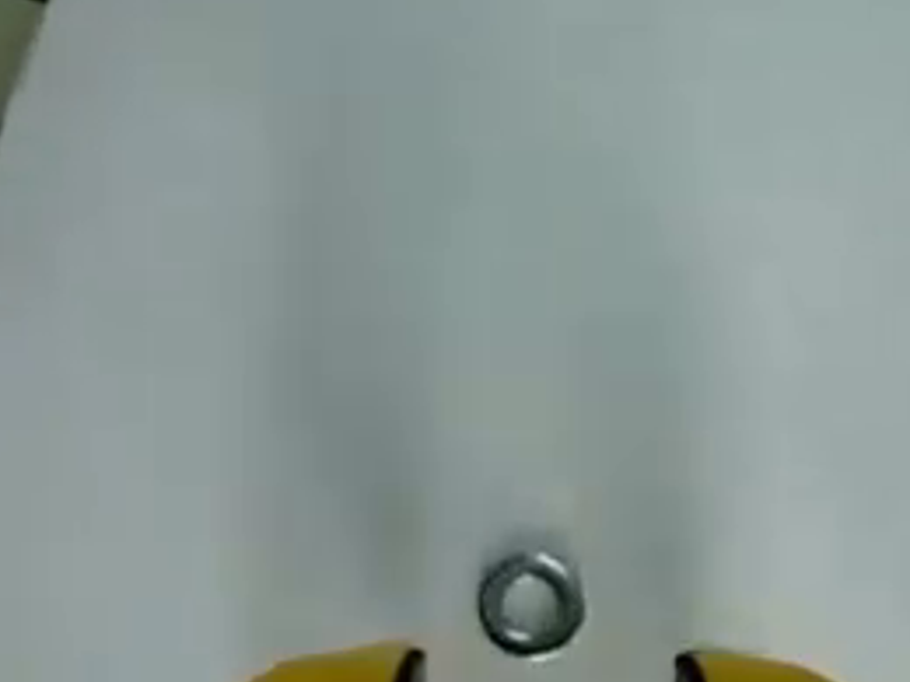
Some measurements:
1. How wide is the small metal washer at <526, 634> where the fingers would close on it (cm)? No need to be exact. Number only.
2
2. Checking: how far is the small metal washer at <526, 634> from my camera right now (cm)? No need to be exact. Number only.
13
